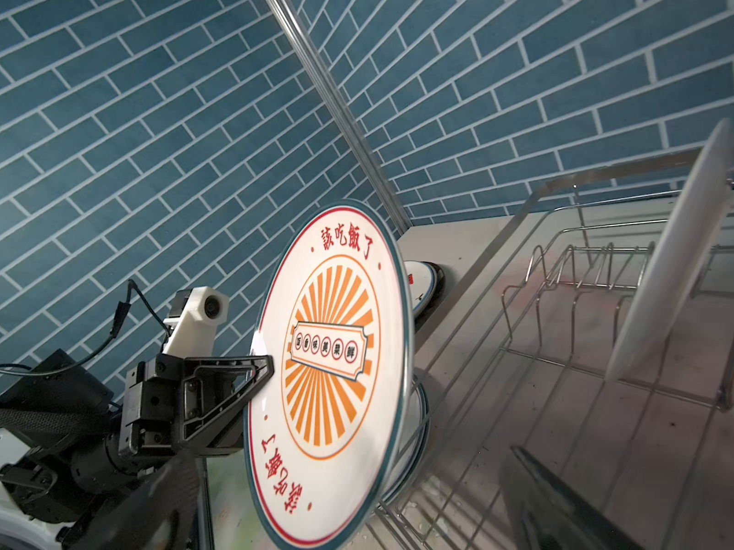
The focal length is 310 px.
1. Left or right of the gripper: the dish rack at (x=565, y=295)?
right
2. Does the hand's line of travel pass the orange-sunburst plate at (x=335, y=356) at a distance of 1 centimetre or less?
no
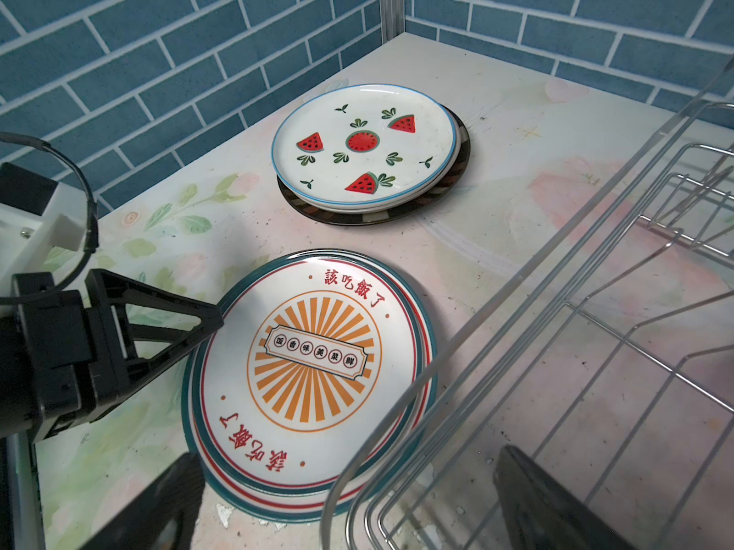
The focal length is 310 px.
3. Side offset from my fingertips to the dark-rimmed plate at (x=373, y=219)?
right 3.3 centimetres
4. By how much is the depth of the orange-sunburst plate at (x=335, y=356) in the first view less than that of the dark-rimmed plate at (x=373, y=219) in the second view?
13.1 centimetres
